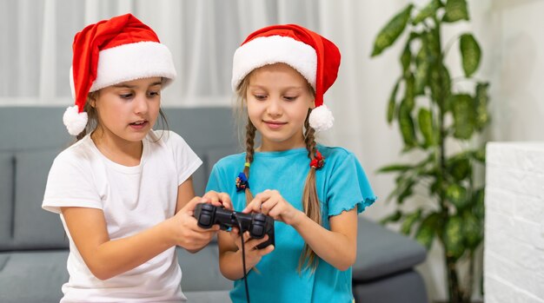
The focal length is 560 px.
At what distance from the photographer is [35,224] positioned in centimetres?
175

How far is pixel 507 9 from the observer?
7.89ft

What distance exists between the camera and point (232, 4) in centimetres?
236

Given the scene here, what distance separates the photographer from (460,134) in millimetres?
2234

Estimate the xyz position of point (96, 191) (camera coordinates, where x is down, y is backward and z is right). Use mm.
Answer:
(75, -1055, -331)

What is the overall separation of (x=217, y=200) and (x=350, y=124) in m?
1.64

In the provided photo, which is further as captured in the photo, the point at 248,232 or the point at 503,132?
the point at 503,132

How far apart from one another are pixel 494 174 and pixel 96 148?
1.32m

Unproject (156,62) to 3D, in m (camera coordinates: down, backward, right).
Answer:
(-0.17, -1.08, -0.22)

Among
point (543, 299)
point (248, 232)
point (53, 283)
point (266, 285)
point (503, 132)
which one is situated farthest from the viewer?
point (503, 132)

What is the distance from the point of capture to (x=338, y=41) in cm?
251

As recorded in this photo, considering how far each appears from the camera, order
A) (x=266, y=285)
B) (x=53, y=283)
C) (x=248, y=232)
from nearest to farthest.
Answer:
(x=248, y=232) → (x=266, y=285) → (x=53, y=283)

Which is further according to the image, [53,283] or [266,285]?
[53,283]

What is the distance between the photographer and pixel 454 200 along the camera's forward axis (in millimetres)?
2229

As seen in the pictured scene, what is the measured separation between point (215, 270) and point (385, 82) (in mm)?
1363

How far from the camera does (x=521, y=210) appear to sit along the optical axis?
5.62 feet

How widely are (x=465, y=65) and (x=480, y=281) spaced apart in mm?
955

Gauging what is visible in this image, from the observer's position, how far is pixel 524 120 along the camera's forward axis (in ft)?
7.72

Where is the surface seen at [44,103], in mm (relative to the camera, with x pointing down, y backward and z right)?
(-185, -2168, -879)

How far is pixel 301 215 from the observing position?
0.98 m

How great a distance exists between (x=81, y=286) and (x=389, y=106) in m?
1.57

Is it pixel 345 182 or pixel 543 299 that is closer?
pixel 345 182

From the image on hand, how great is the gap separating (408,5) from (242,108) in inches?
52.2
